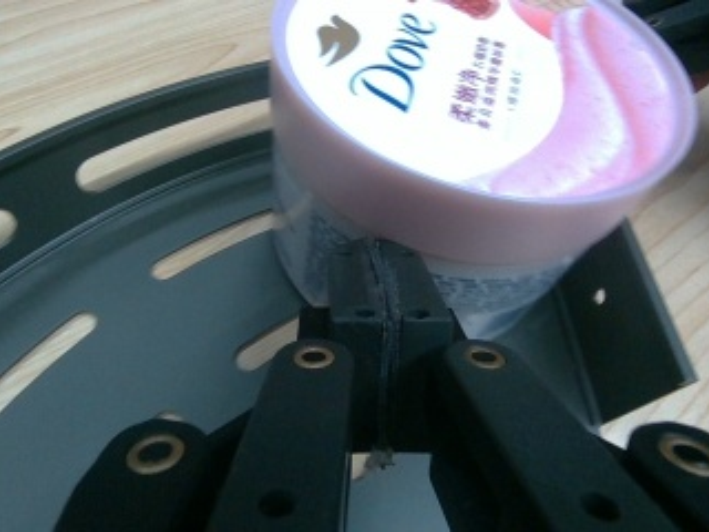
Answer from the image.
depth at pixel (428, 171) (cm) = 8.8
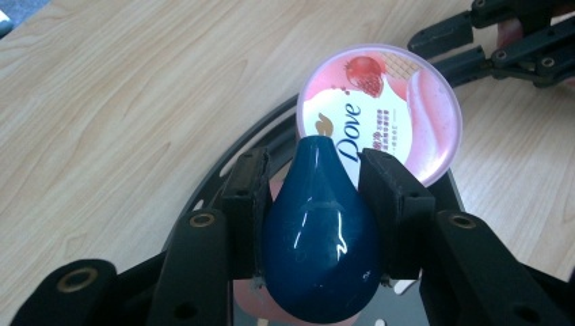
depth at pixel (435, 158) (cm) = 16.4
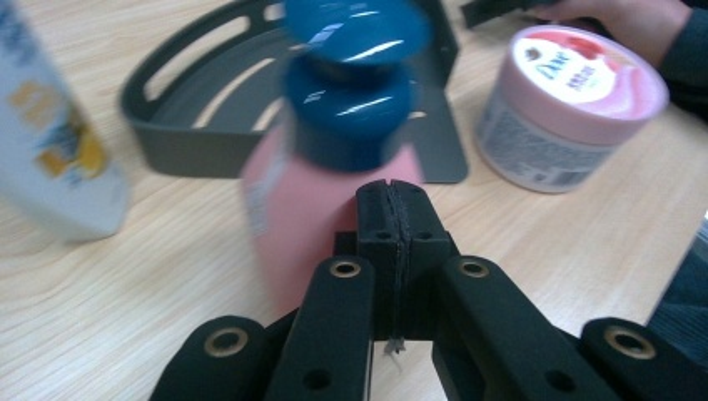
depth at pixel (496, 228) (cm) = 23.3
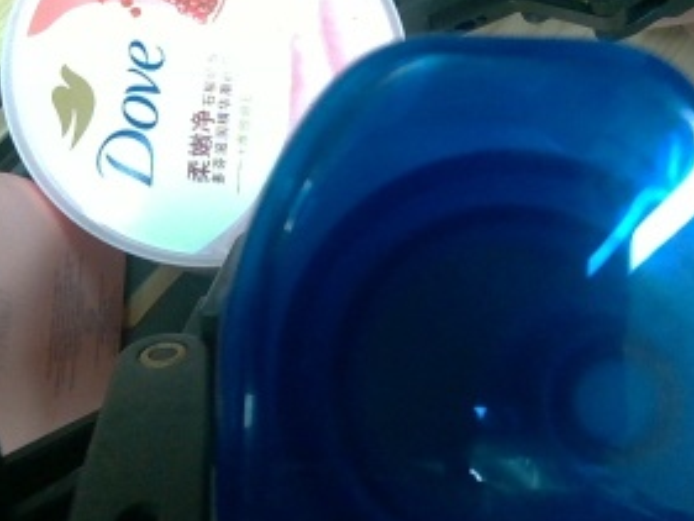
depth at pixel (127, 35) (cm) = 12.5
